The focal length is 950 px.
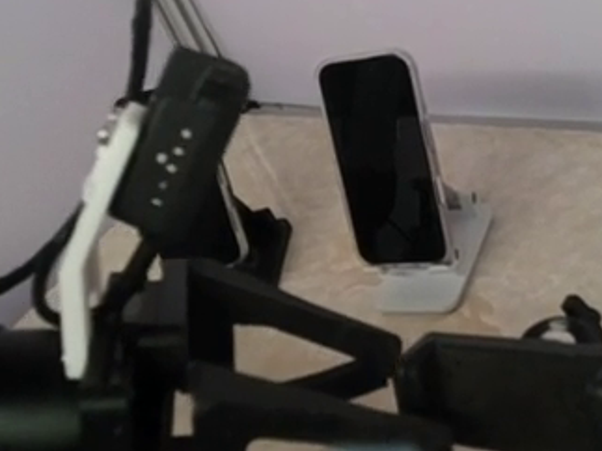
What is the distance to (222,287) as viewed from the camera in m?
0.323

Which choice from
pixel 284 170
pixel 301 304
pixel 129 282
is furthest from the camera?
pixel 284 170

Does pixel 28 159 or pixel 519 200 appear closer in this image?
pixel 519 200

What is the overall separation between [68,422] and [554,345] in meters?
0.139

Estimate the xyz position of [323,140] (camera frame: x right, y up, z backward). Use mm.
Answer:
(21, 81, -910)

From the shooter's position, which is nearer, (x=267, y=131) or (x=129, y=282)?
(x=129, y=282)

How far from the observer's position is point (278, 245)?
2.582ft

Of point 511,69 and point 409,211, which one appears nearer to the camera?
point 409,211

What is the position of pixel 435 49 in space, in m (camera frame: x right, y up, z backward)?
(0.120, 0.158, -0.836)

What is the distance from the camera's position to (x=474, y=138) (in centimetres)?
80.4

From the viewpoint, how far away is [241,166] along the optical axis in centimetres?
93.7

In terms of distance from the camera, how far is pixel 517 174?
739 millimetres

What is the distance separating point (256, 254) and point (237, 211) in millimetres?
58

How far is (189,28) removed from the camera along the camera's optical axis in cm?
102.5

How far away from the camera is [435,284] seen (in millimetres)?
668

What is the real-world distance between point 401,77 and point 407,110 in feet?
0.073

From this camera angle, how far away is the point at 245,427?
0.237 m

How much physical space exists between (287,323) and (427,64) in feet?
1.880

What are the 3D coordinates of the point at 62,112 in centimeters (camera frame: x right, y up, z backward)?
(-24.2, 11.3, -95.0)

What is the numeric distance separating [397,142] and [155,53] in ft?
1.554

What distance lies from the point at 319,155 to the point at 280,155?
49 mm

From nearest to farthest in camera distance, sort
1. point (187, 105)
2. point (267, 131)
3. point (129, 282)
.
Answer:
point (187, 105), point (129, 282), point (267, 131)

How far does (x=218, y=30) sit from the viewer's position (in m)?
1.021
